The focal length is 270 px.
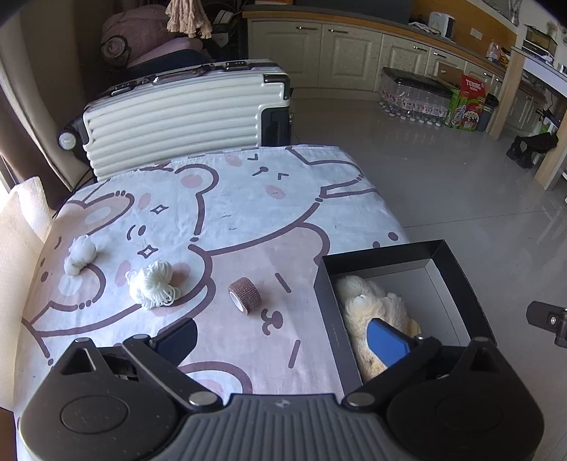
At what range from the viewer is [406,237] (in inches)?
17.67

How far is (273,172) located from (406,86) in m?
1.07

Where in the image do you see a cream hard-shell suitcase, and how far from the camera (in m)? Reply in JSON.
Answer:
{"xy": [182, 119], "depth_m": 0.511}

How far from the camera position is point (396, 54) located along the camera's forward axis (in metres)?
1.19

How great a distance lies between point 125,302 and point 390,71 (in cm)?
153.6

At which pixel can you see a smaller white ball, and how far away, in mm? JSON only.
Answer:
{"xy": [80, 255], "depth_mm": 351}

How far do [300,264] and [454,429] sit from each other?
34.9cm

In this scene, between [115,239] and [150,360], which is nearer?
[150,360]

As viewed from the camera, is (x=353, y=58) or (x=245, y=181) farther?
(x=353, y=58)

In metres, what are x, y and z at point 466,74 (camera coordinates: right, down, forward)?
(1.231, -1.108, 1.277)

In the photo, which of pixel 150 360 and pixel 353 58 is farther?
pixel 353 58

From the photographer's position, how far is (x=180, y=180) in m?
0.52

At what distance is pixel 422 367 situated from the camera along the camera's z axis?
70mm

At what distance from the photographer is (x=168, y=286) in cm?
32.7

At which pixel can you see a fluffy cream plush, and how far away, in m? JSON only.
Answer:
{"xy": [372, 305], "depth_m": 0.264}

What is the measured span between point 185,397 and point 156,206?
1.565 ft

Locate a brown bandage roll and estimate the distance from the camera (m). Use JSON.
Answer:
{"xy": [244, 295], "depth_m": 0.306}

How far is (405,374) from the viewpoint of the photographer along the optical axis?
0.218 feet

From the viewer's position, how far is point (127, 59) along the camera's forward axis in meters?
0.55

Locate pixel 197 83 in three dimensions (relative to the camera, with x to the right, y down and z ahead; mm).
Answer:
(-172, -304, 468)

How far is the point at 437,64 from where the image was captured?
1.23 metres

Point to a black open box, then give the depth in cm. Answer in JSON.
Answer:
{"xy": [440, 248], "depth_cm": 35.2}
